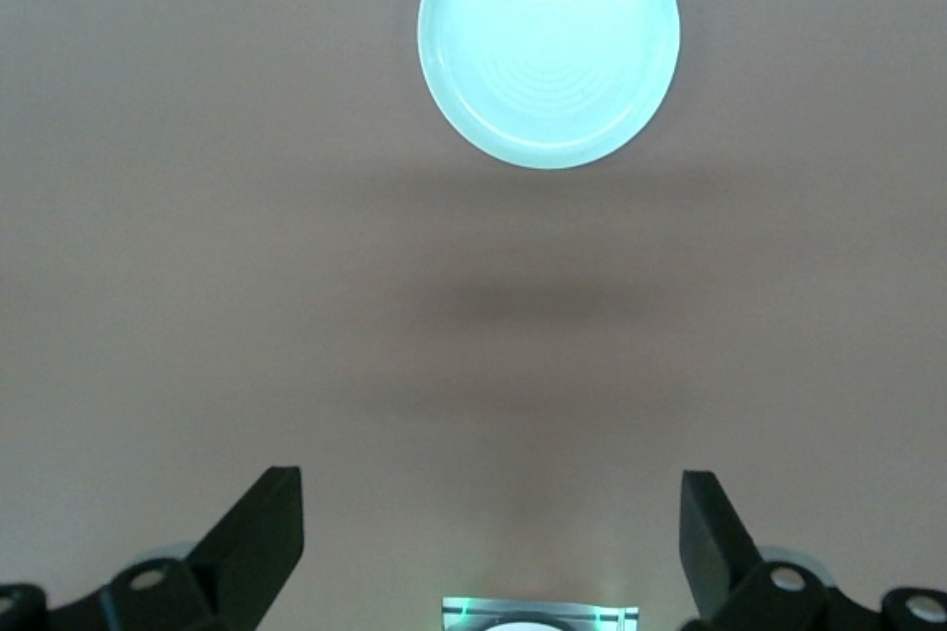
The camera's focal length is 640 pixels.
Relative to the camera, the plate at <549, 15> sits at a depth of 456 mm.
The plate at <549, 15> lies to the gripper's right.
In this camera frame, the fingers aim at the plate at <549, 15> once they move up.
